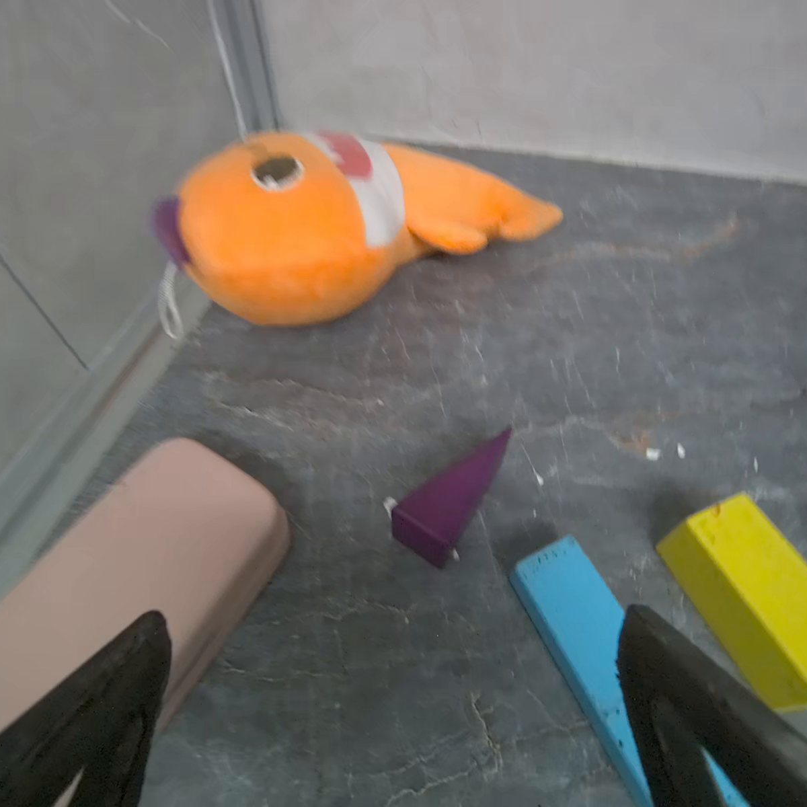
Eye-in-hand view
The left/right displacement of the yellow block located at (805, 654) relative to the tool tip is 132 millimetres to the right.
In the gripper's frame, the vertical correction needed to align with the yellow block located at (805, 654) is 49 millimetres down.
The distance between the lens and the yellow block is 144 millimetres.
